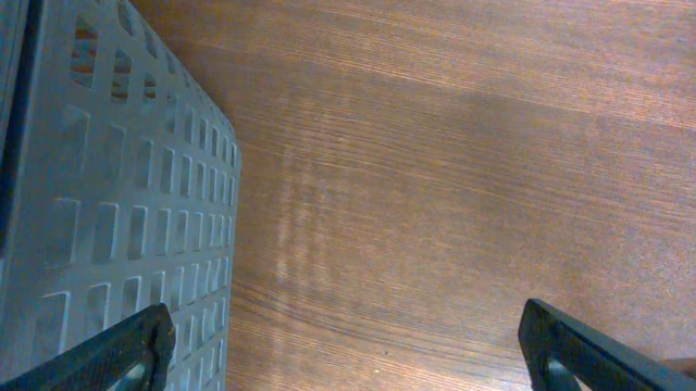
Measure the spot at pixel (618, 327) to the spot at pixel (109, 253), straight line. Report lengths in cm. It comes to 41.1 centimetres.
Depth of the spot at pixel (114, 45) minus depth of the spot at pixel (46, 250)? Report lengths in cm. The gap is 3.5 centimetres.
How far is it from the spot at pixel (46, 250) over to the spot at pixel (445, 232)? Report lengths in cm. Somewhere around 30.8 centimetres.
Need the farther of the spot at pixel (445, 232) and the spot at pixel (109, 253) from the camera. I think the spot at pixel (445, 232).
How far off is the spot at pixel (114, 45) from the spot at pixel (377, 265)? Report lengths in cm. The distance is about 27.7 centimetres.
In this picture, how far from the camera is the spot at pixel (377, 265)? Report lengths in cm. I'd say 35.6 centimetres.
